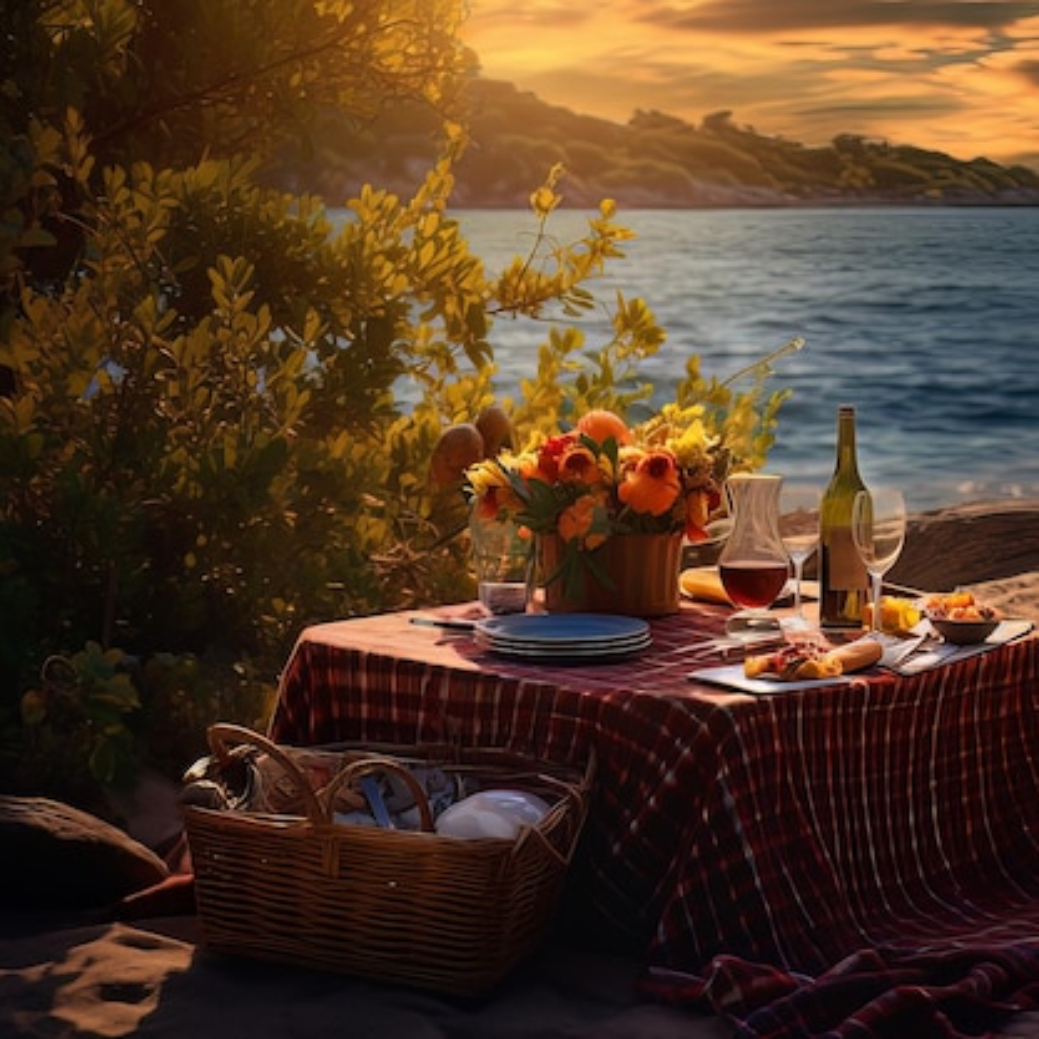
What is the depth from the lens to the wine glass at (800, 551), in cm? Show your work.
Edge pixels: (801, 483), (797, 615)
Physical size across the line of sight ≈ 31.2 cm
Apparent size = √((801 - 797)² + (615 - 483)²) = 132 px
Focal length ≈ 1860 px
Distance = focal length · physical size / apparent size = 1860 · 31.2 / 132 = 439.6 cm
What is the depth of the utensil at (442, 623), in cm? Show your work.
Edge pixels: (408, 621), (476, 626)
Physical size across the line of sight ≈ 16.2 cm
Apparent size = √((476 - 408)² + (626 - 621)²) = 68 px
Distance = focal length · physical size / apparent size = 1860 · 16.2 / 68 = 443.1 cm
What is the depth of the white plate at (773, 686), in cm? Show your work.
Edge pixels: (692, 671), (832, 686)
Physical size across the line of sight ≈ 29.1 cm
Apparent size = √((832 - 692)² + (686 - 671)²) = 141 px
Distance = focal length · physical size / apparent size = 1860 · 29.1 / 141 = 383.9 cm
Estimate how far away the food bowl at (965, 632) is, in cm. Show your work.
Edge pixels: (929, 622), (999, 624)
Physical size across the line of sight ≈ 16.0 cm
Apparent size = √((999 - 929)² + (624 - 622)²) = 70 px
Distance = focal length · physical size / apparent size = 1860 · 16.0 / 70 = 425.1 cm
